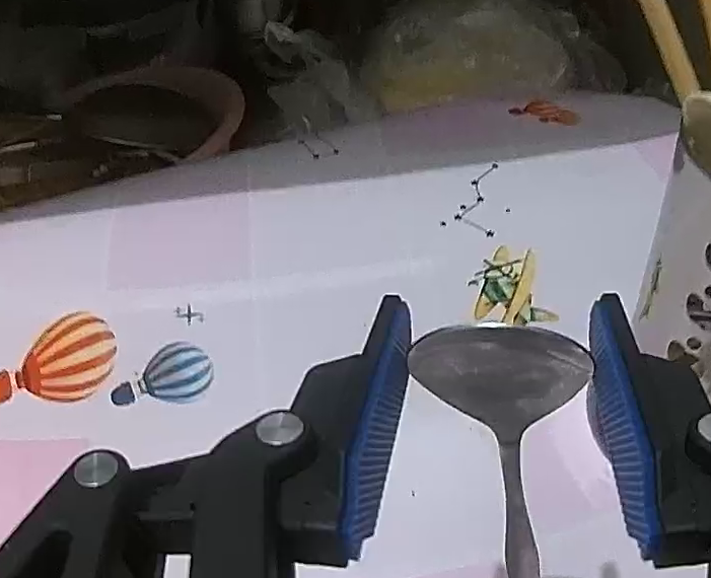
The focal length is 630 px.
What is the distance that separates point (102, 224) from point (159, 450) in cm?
17.8

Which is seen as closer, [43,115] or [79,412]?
[79,412]

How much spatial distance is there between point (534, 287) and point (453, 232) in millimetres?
69

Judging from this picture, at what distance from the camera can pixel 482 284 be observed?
36.9 centimetres

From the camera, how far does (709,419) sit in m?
0.076

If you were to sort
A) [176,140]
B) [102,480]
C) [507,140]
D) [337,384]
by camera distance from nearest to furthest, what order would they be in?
[102,480] → [337,384] → [507,140] → [176,140]

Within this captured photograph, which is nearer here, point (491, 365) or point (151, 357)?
point (491, 365)

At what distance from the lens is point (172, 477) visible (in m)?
0.084

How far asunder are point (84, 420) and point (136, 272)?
0.353 feet

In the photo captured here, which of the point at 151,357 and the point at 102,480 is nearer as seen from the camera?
the point at 102,480

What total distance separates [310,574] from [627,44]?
65.5 centimetres

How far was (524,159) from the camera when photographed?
0.450m

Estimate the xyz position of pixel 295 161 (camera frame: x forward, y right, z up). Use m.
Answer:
(0.448, -0.045, 0.091)

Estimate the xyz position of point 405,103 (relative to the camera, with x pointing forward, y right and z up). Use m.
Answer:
(0.541, 0.043, 0.165)

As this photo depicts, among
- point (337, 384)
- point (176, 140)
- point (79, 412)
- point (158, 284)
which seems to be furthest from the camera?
point (176, 140)

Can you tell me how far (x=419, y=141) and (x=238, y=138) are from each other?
21.5cm

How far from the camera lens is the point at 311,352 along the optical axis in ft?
1.135

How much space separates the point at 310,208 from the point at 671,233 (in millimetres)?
264

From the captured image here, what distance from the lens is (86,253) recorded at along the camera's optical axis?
39.6cm

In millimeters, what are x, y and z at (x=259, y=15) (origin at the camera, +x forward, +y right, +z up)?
(735, -135, 337)

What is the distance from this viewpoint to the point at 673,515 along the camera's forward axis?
0.222ft

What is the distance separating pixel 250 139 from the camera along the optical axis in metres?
0.592

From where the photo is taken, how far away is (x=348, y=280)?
0.381 metres
